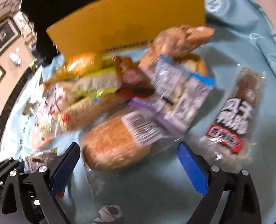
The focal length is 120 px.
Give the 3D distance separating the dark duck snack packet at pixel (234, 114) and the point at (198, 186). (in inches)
3.2 inches
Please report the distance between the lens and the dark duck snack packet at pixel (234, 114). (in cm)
9.7 centimetres
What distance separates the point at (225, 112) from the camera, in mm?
104 millimetres
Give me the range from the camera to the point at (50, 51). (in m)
0.338 metres
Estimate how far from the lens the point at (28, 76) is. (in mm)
2169 millimetres
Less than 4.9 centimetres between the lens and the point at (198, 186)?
No
